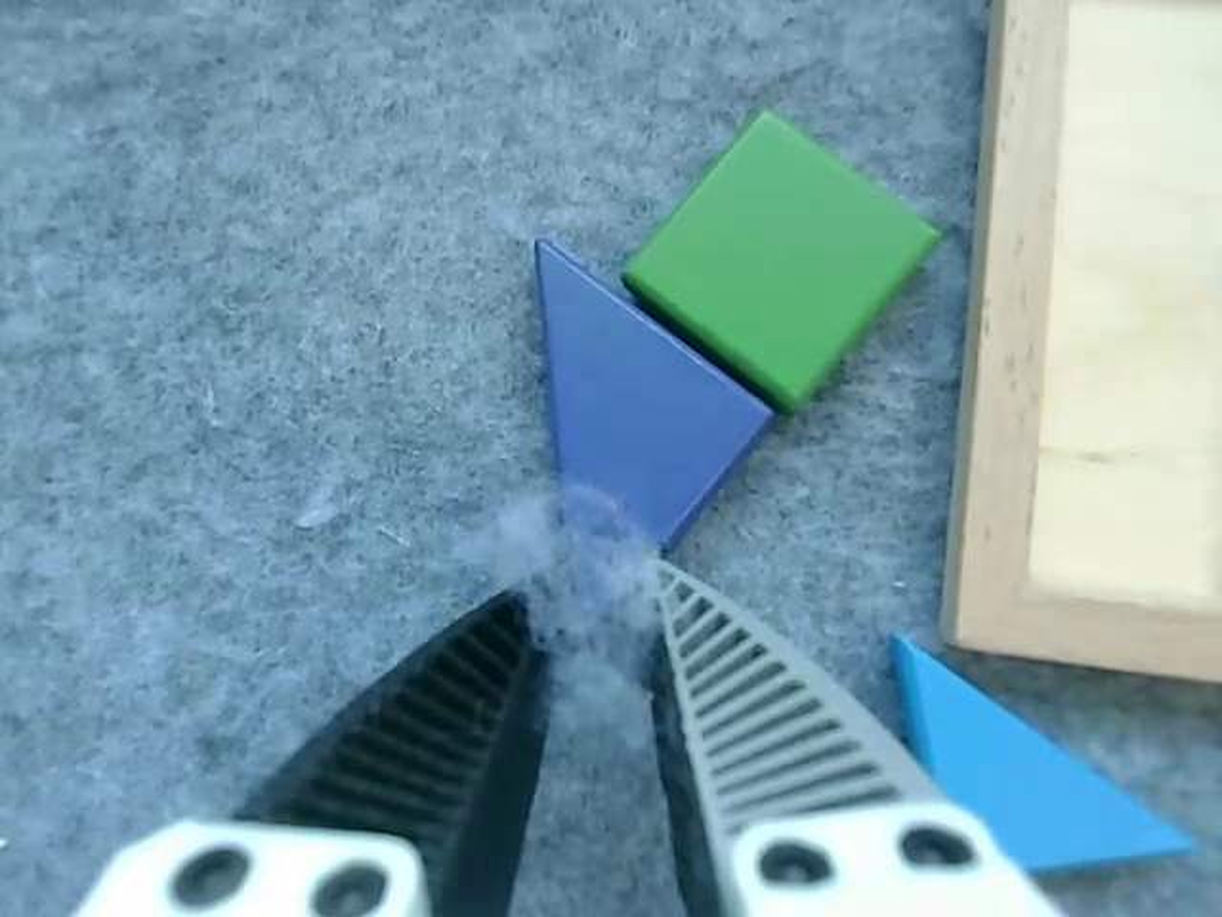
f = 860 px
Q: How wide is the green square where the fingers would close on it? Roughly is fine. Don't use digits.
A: Three centimetres.
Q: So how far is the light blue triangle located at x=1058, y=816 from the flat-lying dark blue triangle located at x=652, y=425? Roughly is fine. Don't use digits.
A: Eight centimetres.
